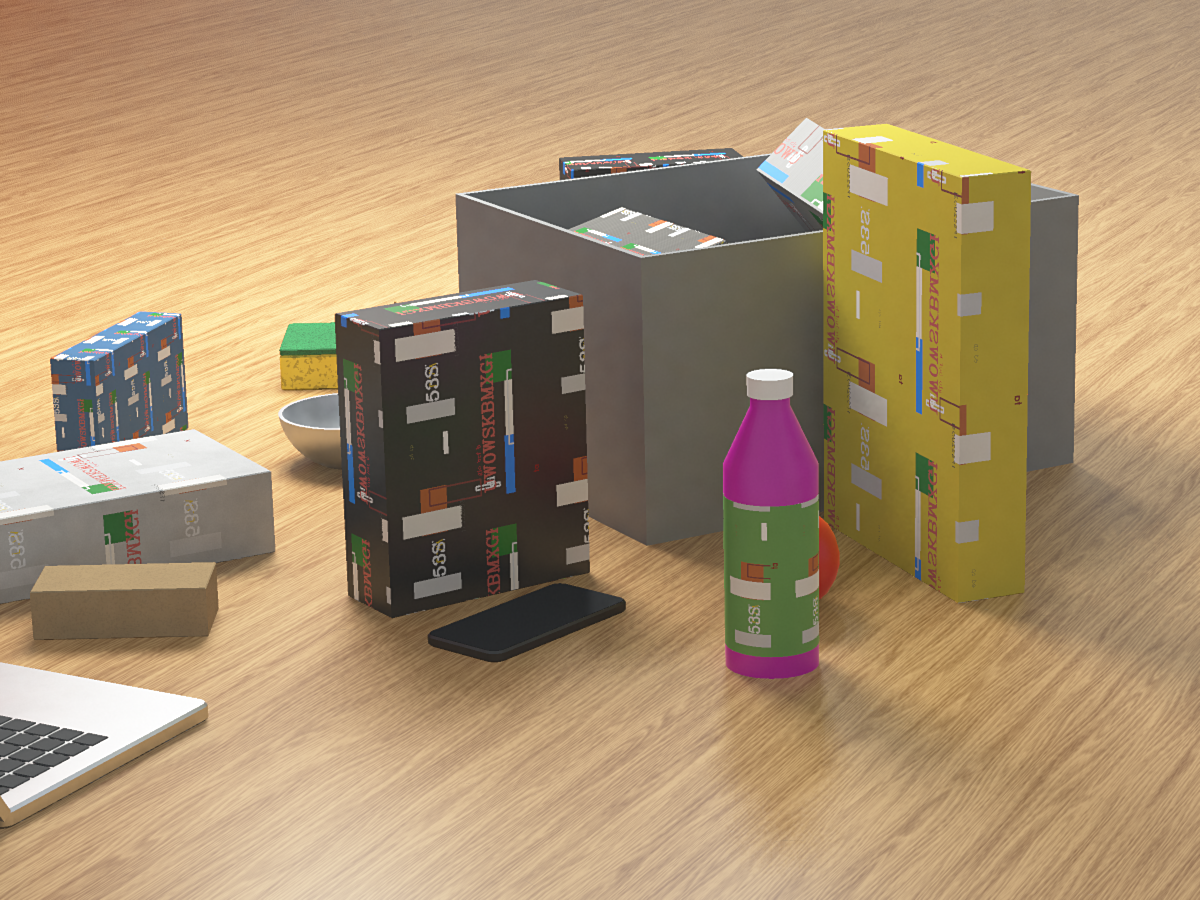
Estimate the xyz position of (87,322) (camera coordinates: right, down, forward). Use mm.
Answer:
(-510, -127, 3011)

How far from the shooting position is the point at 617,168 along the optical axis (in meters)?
2.667

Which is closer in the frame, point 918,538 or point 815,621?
point 815,621

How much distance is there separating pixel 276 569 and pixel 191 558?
0.064 meters

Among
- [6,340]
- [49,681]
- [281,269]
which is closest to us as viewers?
[49,681]

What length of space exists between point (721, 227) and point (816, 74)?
1895mm

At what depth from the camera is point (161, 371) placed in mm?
2557

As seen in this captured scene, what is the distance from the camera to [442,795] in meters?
1.803

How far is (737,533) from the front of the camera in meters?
1.966

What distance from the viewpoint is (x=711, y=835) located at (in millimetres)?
1736

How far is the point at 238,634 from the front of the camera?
82.37 inches

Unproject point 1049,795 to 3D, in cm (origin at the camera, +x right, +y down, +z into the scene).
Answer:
(26.4, 20.3, 178.1)

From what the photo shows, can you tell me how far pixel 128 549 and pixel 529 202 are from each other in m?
0.485

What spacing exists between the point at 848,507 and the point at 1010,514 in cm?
18.0

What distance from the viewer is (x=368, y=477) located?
2.109 m

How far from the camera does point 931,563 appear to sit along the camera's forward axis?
2149 millimetres

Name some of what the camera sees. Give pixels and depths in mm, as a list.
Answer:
- phone (526, 622): 2077 mm

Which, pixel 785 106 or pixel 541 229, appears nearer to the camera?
pixel 541 229
